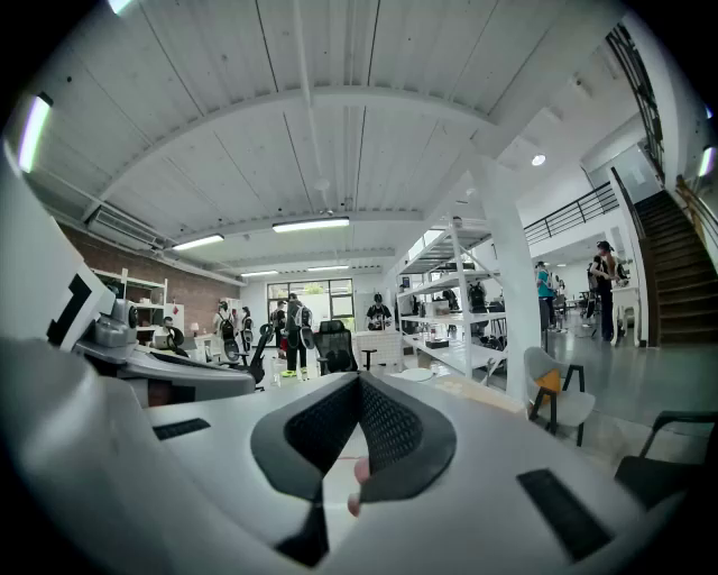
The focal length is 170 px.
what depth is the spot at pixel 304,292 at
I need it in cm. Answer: Its depth is about 490 cm.
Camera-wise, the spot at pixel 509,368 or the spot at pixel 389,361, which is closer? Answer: The spot at pixel 509,368 is closer to the camera.
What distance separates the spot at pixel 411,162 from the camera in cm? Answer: It's about 175 cm away.
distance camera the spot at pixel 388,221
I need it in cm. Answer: Its depth is about 283 cm.
